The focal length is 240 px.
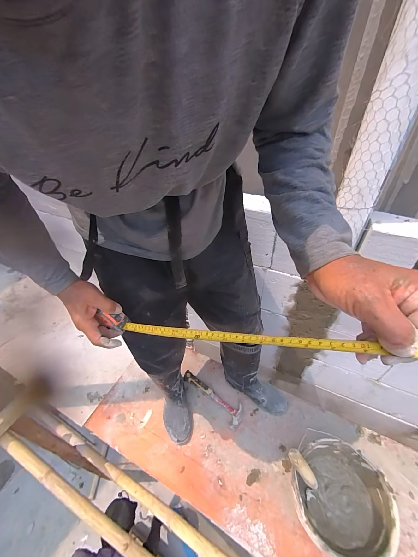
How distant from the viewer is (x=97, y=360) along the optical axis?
1.123 metres

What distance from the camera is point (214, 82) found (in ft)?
0.598

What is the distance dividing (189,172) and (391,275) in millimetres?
210

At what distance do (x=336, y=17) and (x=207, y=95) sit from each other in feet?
0.407

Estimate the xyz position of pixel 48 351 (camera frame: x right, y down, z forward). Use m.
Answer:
(-0.784, 0.356, 1.149)

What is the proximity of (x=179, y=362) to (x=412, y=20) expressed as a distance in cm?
81.6

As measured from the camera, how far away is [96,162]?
0.660ft

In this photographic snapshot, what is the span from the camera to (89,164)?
20.1 cm

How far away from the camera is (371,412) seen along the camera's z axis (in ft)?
3.557

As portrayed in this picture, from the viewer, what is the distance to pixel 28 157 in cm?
18.5

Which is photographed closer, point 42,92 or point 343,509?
point 42,92

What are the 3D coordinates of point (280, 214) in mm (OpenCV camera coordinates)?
(87, -78, 286)

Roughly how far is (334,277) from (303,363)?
921 mm

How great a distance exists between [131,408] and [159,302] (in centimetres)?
65.8

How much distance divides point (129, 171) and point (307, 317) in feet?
2.627

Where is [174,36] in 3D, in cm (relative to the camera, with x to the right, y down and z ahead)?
(-2.3, -15.7, 15.2)

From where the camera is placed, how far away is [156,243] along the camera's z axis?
1.404 ft

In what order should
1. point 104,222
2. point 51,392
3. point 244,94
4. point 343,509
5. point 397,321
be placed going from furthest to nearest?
point 51,392, point 343,509, point 104,222, point 244,94, point 397,321

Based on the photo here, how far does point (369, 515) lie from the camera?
64.2 centimetres

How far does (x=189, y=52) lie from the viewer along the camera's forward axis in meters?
0.161

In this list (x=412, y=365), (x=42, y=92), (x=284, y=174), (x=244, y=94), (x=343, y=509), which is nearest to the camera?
(x=42, y=92)

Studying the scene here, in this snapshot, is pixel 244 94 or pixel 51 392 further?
pixel 51 392

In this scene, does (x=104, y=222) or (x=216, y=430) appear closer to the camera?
(x=104, y=222)
